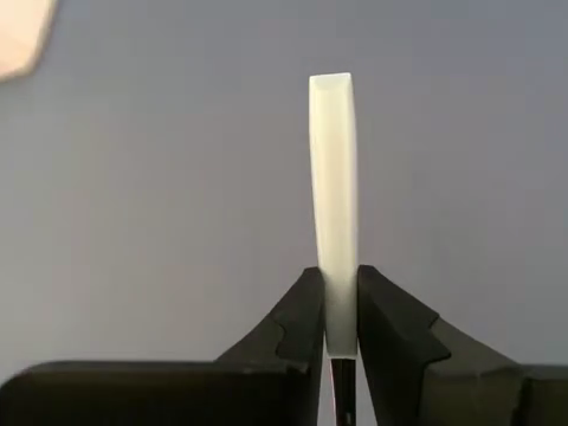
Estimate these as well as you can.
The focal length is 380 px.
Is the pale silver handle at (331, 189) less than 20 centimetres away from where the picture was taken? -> Yes
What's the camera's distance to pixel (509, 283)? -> 15.3 centimetres
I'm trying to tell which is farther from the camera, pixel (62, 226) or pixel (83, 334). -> Pixel (62, 226)
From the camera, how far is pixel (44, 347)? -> 29.5 centimetres
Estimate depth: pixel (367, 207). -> 19.3 centimetres
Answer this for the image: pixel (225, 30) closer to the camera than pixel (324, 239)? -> No
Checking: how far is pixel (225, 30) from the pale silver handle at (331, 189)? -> 23.5 centimetres
